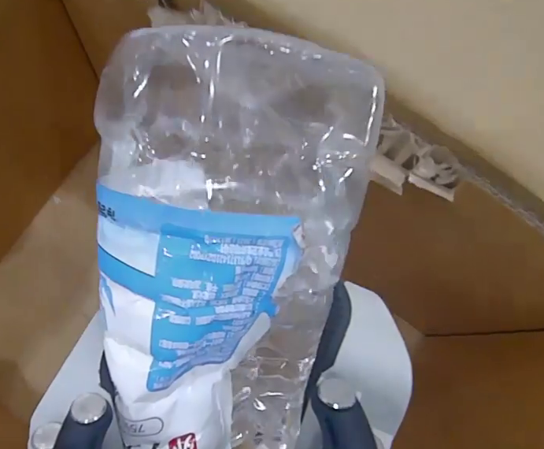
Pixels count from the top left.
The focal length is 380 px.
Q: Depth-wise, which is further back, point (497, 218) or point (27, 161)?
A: point (27, 161)
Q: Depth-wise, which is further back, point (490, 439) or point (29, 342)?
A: point (29, 342)
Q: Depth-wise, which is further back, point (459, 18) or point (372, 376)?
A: point (459, 18)
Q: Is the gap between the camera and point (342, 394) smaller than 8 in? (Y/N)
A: Y
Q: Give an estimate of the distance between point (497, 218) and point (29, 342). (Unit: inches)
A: 11.3 in
